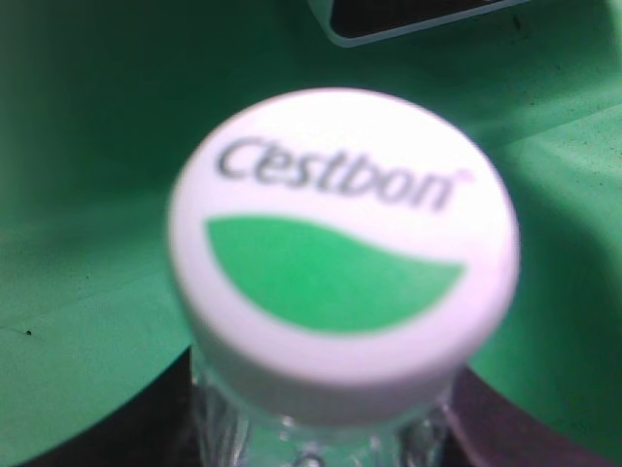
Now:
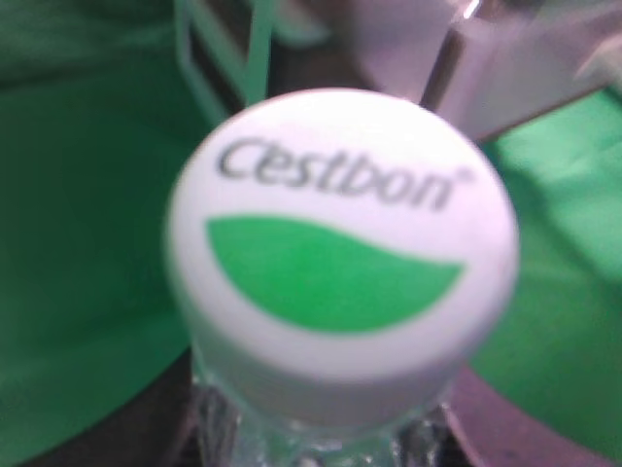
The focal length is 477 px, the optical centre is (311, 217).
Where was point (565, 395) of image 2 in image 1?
out of view
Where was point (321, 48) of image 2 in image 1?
out of view
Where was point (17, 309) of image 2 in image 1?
[96, 160]
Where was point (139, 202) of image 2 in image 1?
[220, 63]
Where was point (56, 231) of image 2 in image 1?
[135, 84]
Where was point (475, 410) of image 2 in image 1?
on the gripper
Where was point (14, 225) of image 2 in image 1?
[92, 74]
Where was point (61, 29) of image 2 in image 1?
out of view
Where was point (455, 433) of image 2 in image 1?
on the gripper
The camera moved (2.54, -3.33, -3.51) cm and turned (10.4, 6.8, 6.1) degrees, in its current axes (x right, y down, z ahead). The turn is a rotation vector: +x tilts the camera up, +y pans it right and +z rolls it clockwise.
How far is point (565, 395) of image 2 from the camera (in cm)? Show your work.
In image 1: out of view, so can't triangulate
Depth by eye ≈ 43.1 cm
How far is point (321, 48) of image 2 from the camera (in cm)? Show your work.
In image 1: out of view, so can't triangulate
Depth by eye ≈ 41.9 cm
